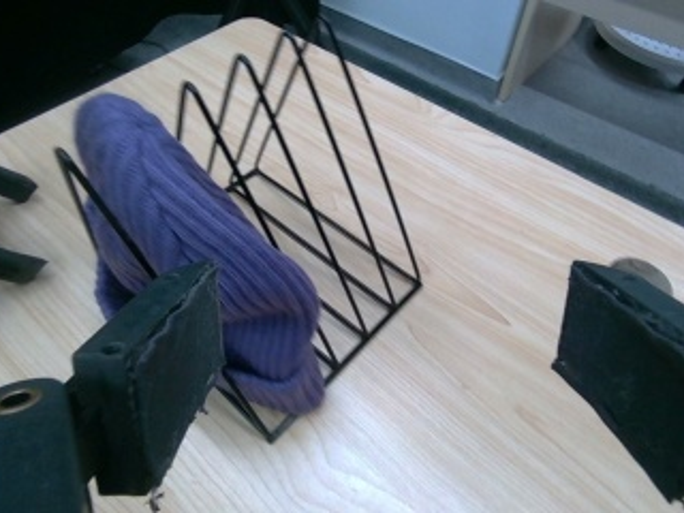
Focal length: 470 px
[request] distance from camera to the surface at (37, 242)? Answer in a sentence.
[reply] The depth is 15.1 inches.
[request] Report the depth value at the surface at (383, 216). Answer in a sentence.
[reply] I'd say 15.8 inches.
[request] Please compute the straight-line distance between the surface at (383, 216) and the surface at (633, 122). Tell me briefly.
[reply] Roughly 54.2 inches.
[request] I need to know: is the surface at (546, 63) nearer the camera than the surface at (629, 439) is? True or false?
[reply] false
[request] Which one is closer to the lens, the surface at (259, 319) or the surface at (633, 122), in this image? Answer in a sentence.
[reply] The surface at (259, 319) is nearer.
[request] How far does the surface at (101, 99) lie from the point of view of this shot? Answer in a sentence.
[reply] I'd say 7.7 inches.
[request] how far apart the surface at (259, 319) and the surface at (37, 242)
Answer in a sentence.
[reply] I get 10.1 inches.
